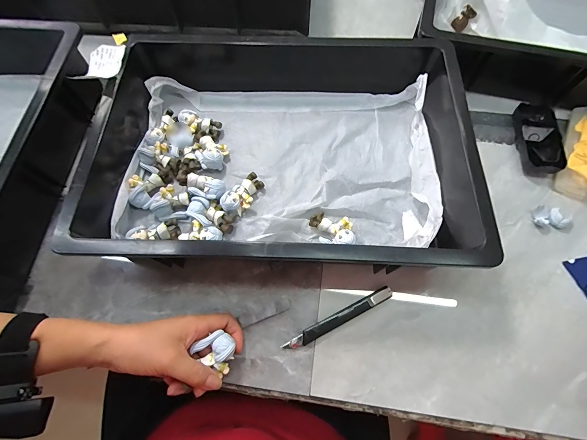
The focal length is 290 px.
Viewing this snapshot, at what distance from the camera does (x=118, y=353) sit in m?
0.261

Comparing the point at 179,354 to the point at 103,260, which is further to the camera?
the point at 103,260

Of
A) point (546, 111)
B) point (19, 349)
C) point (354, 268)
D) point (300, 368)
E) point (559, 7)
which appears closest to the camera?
point (19, 349)

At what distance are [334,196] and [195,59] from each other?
0.376 meters

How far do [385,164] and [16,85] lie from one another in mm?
807

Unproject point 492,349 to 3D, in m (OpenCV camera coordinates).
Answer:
(0.233, 0.152, 0.341)

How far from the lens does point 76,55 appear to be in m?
0.490

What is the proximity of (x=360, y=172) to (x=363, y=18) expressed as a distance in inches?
13.98

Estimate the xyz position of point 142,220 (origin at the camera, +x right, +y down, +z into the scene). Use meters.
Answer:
(-0.215, 0.000, 0.412)

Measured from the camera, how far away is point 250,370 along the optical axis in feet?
1.086

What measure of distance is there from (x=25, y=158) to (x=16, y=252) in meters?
0.116

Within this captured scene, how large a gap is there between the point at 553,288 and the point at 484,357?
130 mm

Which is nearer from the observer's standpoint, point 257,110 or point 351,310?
point 351,310

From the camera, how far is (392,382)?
0.327 metres

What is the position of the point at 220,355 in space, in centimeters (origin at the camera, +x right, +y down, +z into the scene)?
(-7.6, 14.1, 30.2)

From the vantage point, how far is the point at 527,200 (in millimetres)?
408

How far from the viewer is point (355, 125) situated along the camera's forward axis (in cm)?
45.0

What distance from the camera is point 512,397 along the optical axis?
1.062ft

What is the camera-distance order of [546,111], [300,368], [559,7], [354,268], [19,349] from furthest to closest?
[559,7], [546,111], [354,268], [300,368], [19,349]

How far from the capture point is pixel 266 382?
0.328 meters

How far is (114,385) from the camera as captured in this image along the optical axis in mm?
450

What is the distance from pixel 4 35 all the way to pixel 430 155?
80.5 cm

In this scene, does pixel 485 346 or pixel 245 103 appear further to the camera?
pixel 245 103
